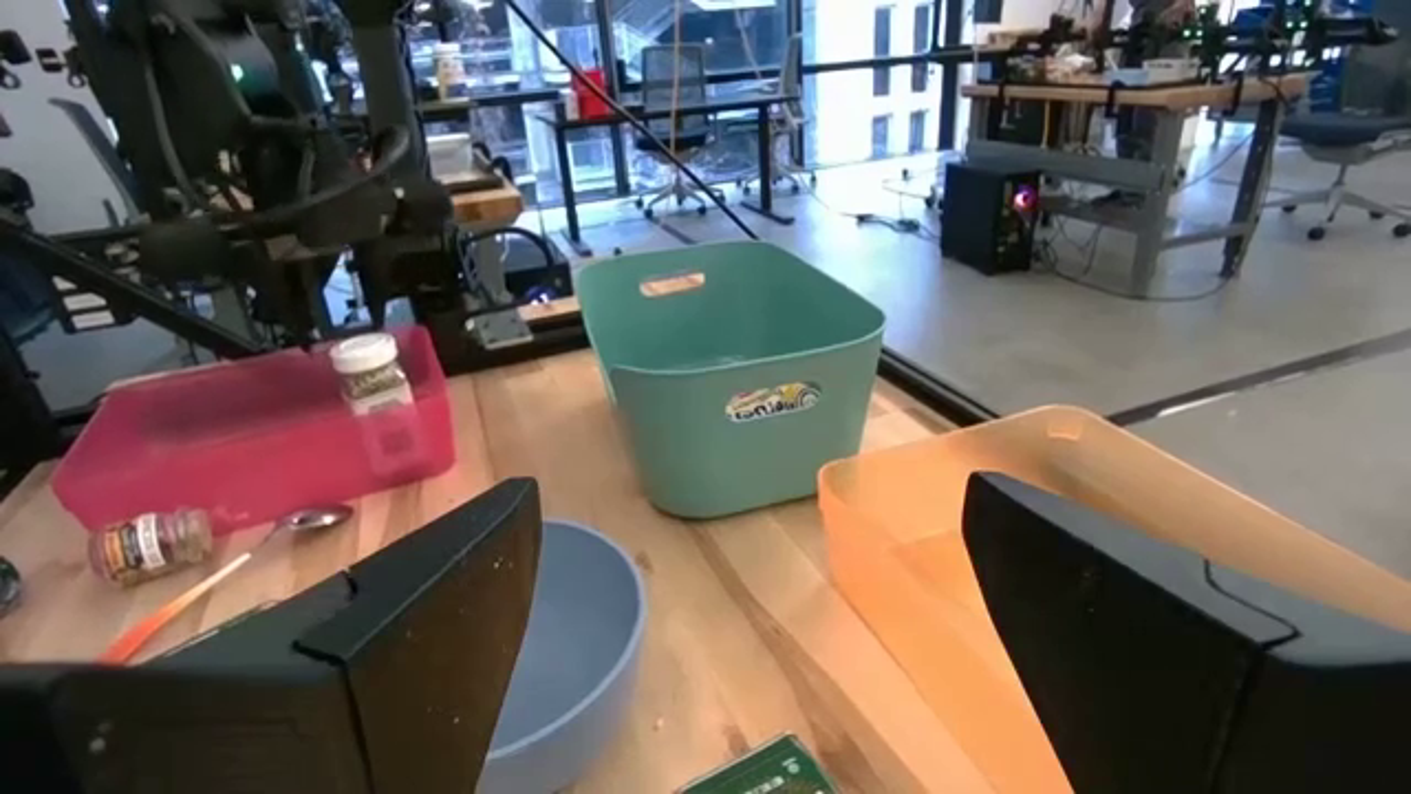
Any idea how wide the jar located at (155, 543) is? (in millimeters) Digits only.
40
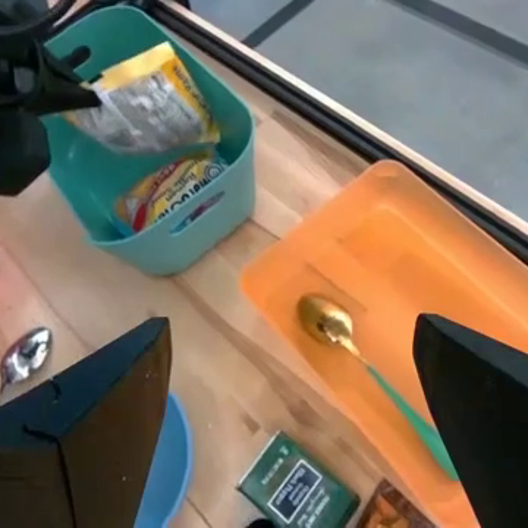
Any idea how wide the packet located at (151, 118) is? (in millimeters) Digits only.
108
